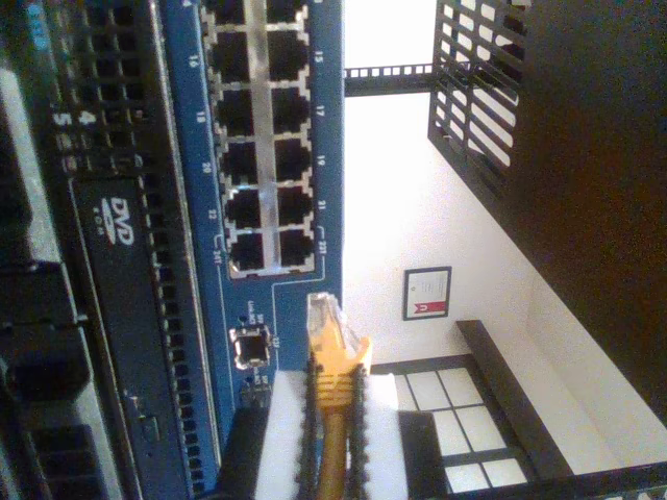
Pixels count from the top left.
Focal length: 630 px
How much is the width of the framed notice at (427, 293) (cm)? Leave out the unit.
Answer: 26.2
If I drew a straight line from the port block at (258, 136) to the single small square port at (251, 347), how long would it be (cm)? Leave out the unit.
Answer: 7.0
depth from camera for the single small square port at (251, 347)
Give it in cm. Leave out the unit.
Answer: 20.2
How far into the scene is the framed notice at (427, 293), counting from the camera (cm)? Leave out the unit.
Answer: 352.4
